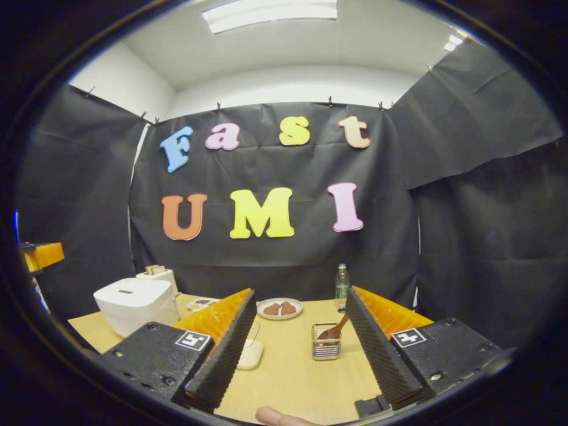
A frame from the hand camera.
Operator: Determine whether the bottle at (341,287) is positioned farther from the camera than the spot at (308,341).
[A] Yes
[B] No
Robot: A
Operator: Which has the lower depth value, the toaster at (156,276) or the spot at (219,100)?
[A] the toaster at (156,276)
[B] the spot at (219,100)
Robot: A
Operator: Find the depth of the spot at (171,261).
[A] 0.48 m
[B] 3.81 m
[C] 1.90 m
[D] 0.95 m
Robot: D
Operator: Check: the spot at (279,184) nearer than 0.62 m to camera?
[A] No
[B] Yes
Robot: A
